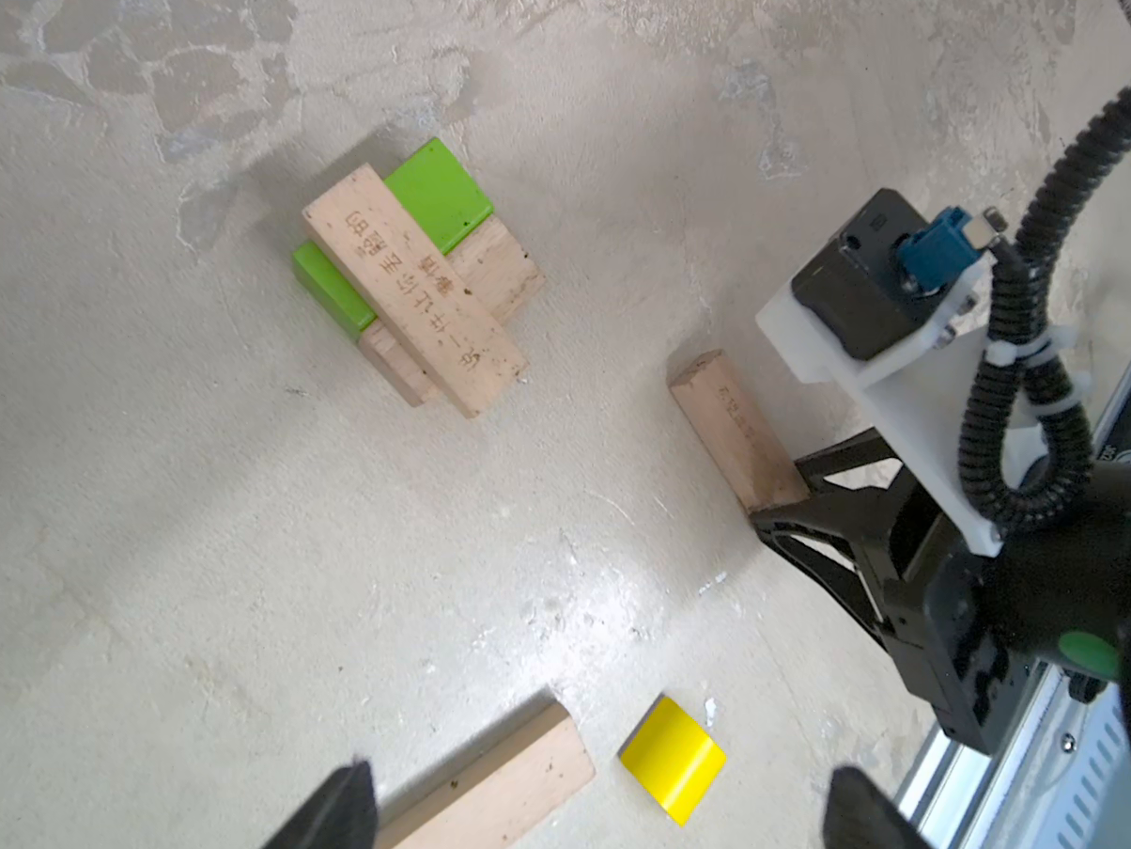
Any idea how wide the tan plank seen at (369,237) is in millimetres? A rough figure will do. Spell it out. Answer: twenty-seven millimetres
